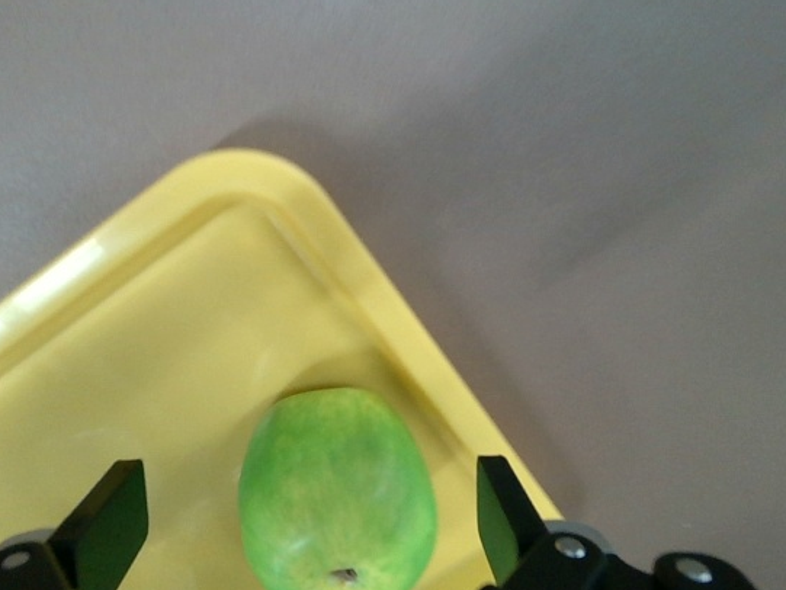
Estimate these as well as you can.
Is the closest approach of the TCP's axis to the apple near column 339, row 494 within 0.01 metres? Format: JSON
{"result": false}

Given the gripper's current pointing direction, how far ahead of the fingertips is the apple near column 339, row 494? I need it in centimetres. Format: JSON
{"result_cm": 2.4}

